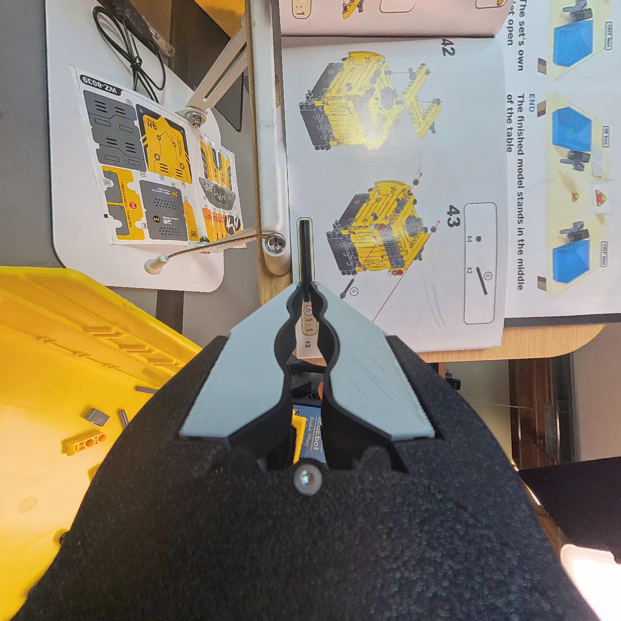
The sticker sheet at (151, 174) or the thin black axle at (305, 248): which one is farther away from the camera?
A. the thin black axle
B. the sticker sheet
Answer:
B
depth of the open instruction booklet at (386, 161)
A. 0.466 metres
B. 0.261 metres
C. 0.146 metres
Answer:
C
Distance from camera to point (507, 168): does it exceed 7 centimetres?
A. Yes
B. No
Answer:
A
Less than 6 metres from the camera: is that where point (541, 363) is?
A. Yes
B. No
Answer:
A
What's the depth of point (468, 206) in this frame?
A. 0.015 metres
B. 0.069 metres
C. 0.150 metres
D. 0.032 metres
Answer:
C
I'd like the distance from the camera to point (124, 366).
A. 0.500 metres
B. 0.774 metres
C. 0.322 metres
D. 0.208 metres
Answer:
D
